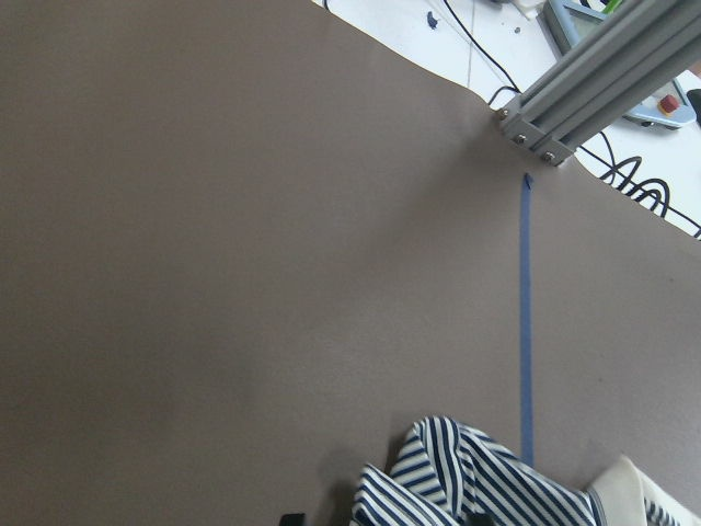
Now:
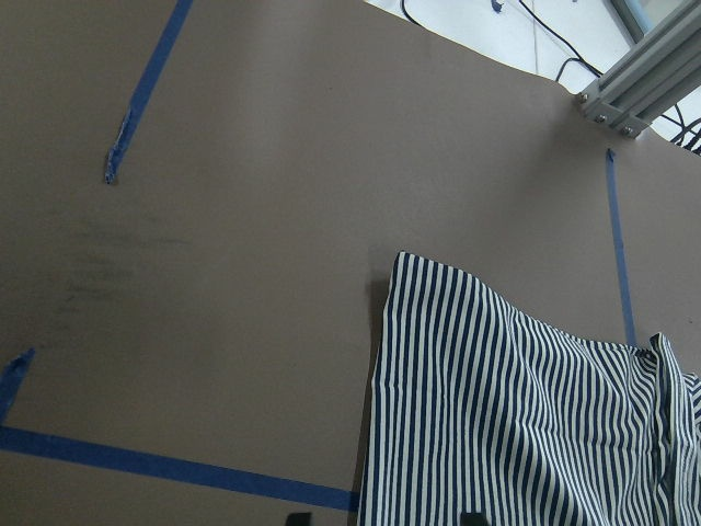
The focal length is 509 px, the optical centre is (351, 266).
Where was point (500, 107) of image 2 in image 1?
[404, 110]
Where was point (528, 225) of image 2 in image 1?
[417, 246]
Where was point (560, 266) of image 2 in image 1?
[450, 300]
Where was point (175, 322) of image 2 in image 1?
out of view
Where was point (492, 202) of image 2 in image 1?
[375, 214]
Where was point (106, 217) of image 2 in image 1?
out of view
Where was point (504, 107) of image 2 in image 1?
[409, 111]
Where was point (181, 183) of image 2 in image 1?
out of view
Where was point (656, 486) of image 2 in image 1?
out of view
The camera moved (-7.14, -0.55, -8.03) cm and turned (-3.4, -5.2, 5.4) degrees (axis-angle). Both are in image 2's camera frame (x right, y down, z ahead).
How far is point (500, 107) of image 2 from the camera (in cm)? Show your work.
Same point in image 1: (404, 110)
Lens distortion: small
Without the rotation = (404, 110) rotated by (3.4, 5.2, -5.4) degrees = (436, 67)
Disparity in x = 436 - 500 = -64 px
Pixels from centre = 436 - 351 = 85 px
Depth = (focal length * move right - pixels from centre * move ahead) / disparity = (509 * (-7.14) - 85 * (-8.03)) / (-64) = (-3634.26 - (-682.55)) / (-64) = -2951.71 / (-64) = 46.1 cm
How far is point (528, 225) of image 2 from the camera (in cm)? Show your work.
Same point in image 1: (417, 246)
Lens distortion: small
Without the rotation = (417, 246) rotated by (3.4, 5.2, -5.4) degrees = (461, 207)
Disparity in x = 461 - 528 = -67 px
Pixels from centre = 461 - 351 = 110 px
Depth = (focal length * move right - pixels from centre * move ahead) / disparity = (509 * (-7.14) - 110 * (-8.03)) / (-67) = (-3634.26 - (-883.3)) / (-67) = -2750.96 / (-67) = 41.1 cm
